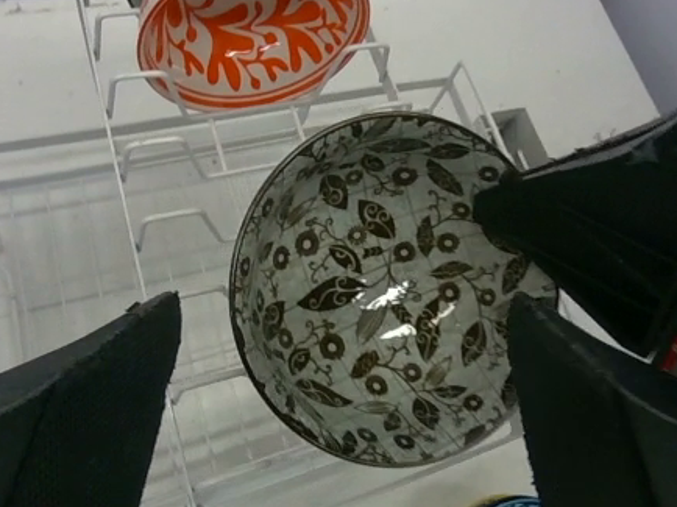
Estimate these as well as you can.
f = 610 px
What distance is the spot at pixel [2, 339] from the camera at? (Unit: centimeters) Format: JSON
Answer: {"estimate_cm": 48.3}
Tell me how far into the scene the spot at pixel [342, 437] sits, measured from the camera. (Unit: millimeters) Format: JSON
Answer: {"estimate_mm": 203}
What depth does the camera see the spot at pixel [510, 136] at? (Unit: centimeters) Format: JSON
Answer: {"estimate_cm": 53.6}
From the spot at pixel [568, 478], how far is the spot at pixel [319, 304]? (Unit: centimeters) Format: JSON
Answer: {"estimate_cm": 14.4}
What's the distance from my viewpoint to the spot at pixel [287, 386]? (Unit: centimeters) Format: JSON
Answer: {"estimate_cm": 20.8}
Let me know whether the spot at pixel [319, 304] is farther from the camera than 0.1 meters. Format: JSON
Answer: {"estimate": true}
